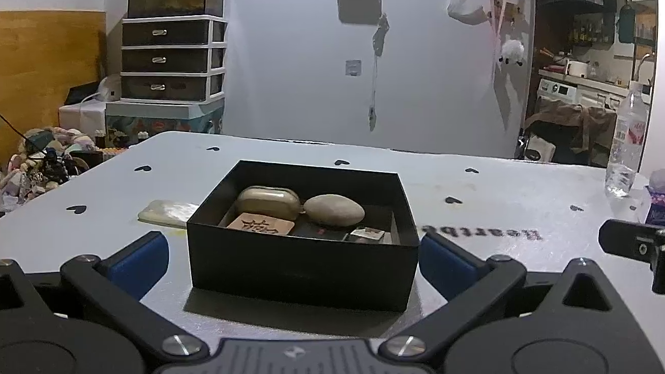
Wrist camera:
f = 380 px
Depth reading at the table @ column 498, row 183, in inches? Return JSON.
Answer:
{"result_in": 24.1}
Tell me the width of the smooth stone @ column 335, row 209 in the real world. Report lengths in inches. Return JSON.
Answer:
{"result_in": 1.5}
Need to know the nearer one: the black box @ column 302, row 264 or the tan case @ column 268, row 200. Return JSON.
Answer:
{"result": "black box"}
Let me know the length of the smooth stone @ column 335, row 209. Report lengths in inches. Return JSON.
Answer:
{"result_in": 2.7}
